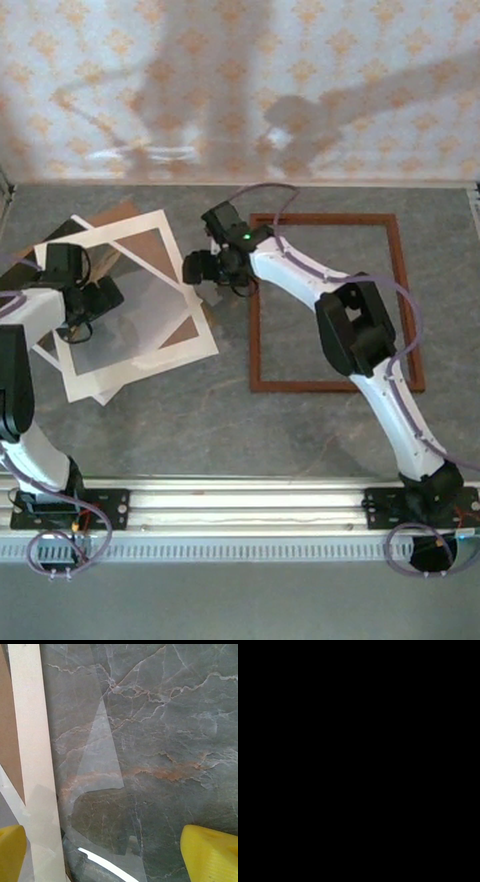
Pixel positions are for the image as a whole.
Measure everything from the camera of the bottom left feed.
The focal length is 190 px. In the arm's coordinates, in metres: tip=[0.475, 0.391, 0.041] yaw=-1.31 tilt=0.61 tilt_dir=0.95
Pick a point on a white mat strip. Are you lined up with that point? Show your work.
White mat strip: pixel (34, 743)
Going straight down, the gripper lands at: (113, 826)
Error right in the picture ~ -0.052 m
Error up in the picture ~ 0.047 m
Picture right, in the arm's axes = (cos(yaw), sin(yaw)) = (cos(-1.31), sin(-1.31)) = (0.258, -0.966)
Picture up, in the arm's axes = (-sin(yaw), cos(yaw)) = (0.966, 0.258)
Move = error right * picture right + error up * picture up = -0.052 * (0.258, -0.966) + 0.047 * (0.966, 0.258) = (0.032, 0.062) m
Goal = tip + move = (0.475, 0.391) + (0.032, 0.062) = (0.507, 0.453) m
Length of the move = sqrt(0.032**2 + 0.062**2) = 0.070 m
Lined up (within 0.02 m)? 0.070 >= 0.02, so no
